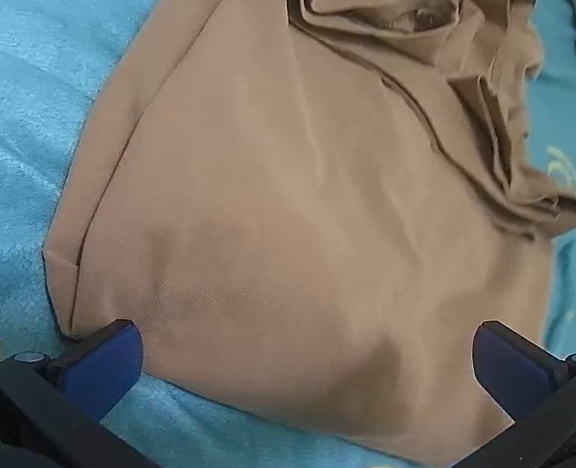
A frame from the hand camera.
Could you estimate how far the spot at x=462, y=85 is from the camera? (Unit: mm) 274 mm
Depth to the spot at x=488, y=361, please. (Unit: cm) 13.1 cm
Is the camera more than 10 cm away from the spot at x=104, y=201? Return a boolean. True
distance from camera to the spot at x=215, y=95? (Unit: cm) 18.8 cm
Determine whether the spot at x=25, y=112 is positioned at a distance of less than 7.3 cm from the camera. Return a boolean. False
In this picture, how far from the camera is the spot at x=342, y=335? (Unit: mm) 198 mm
